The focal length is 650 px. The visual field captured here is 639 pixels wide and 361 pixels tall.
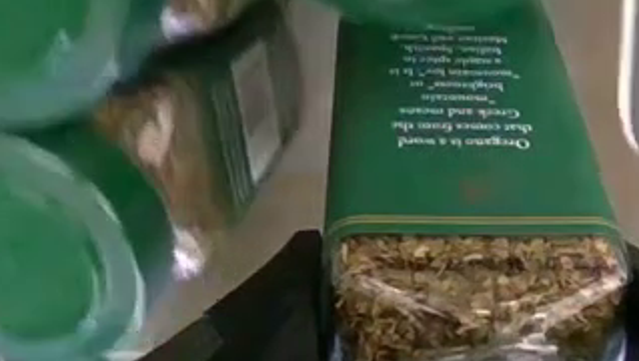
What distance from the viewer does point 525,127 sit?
0.096 metres

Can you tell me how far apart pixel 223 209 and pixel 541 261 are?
0.226 feet

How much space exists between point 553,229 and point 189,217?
66 mm

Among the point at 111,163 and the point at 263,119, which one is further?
the point at 263,119

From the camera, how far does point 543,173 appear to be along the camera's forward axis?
0.089 metres

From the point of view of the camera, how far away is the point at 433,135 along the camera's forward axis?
3.77 inches

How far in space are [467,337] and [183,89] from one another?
0.069 meters

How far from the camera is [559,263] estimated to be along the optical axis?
80 millimetres

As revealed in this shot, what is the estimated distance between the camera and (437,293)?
8.1 cm

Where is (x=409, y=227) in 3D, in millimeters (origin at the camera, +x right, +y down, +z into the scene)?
(12, 6, 84)

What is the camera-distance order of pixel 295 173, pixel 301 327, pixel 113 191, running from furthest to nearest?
pixel 295 173 → pixel 113 191 → pixel 301 327

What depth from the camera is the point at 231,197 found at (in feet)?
0.436

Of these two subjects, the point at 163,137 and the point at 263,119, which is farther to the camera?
the point at 263,119

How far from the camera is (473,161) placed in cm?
9.1

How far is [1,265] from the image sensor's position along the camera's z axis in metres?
0.112

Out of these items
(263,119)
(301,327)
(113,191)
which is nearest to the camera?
(301,327)

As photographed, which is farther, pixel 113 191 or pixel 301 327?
pixel 113 191

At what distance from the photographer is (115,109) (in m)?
0.111

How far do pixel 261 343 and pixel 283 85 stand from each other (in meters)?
0.097

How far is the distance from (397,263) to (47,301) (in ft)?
0.206

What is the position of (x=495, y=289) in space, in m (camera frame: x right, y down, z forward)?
(0.022, 0.014, 0.080)

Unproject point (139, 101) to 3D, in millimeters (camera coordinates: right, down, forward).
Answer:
(-30, -13, 115)

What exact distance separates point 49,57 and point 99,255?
0.032m
